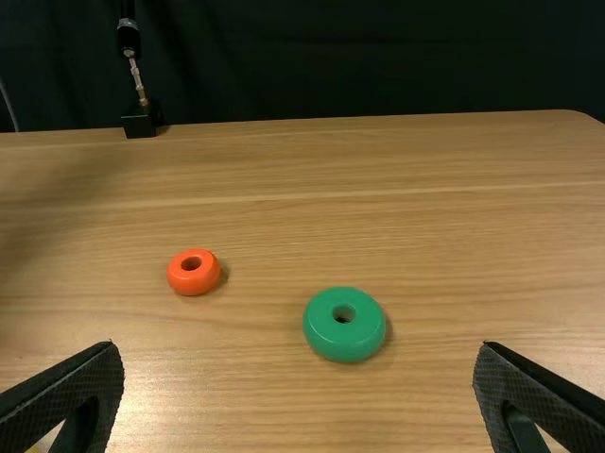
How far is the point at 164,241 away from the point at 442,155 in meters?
0.363

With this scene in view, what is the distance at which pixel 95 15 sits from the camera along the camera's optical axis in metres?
0.605

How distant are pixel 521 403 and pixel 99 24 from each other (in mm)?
759

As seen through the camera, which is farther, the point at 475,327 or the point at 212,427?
the point at 475,327

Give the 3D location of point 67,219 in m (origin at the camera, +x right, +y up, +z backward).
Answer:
(-0.250, 0.010, -0.397)

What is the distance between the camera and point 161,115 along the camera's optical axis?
0.609m

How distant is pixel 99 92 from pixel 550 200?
0.739 m

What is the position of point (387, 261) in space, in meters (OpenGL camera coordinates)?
(0.081, -0.030, -0.327)

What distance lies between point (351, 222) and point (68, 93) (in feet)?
2.049

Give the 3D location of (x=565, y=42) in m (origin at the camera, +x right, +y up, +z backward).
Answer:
(0.454, 0.314, -0.613)

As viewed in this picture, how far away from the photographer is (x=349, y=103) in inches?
27.13

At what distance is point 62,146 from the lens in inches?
21.74

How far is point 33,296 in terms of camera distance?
308 mm

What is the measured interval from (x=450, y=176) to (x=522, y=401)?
0.404 metres

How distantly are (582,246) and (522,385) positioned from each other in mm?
339

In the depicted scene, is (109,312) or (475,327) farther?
(109,312)

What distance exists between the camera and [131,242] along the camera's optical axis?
1.190 feet

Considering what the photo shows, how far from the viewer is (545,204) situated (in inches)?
15.30

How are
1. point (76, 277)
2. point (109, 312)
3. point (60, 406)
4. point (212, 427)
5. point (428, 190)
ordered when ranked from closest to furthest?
point (60, 406) < point (212, 427) < point (109, 312) < point (76, 277) < point (428, 190)

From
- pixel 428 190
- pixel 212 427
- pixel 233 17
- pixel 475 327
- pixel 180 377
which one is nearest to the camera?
pixel 212 427

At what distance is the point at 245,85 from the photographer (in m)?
0.681

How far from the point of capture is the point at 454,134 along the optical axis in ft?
1.755

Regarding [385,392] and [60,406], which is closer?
[60,406]
